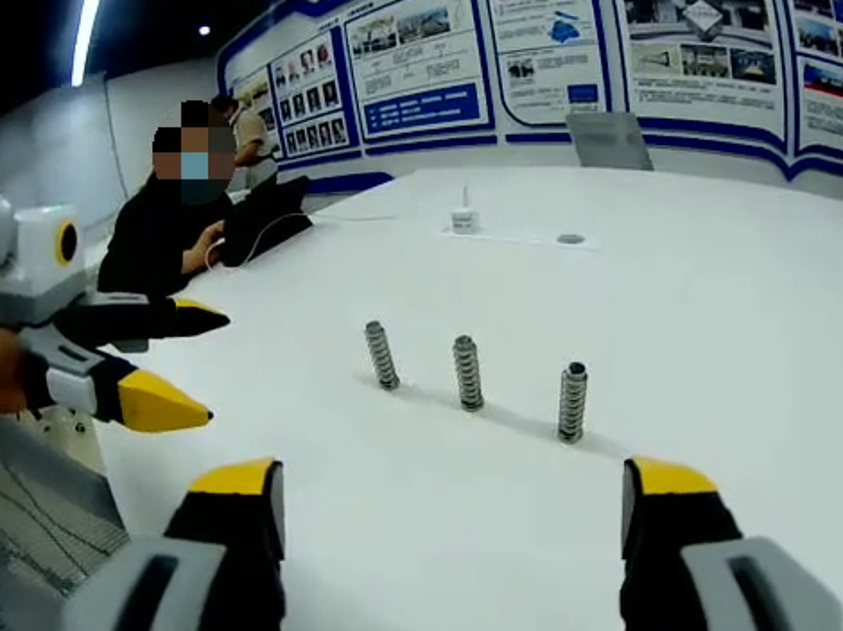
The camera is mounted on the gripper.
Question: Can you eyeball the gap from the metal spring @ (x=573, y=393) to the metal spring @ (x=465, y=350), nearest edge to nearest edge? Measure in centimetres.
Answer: roughly 6 centimeters

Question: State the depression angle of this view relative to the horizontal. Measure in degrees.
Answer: roughly 30°

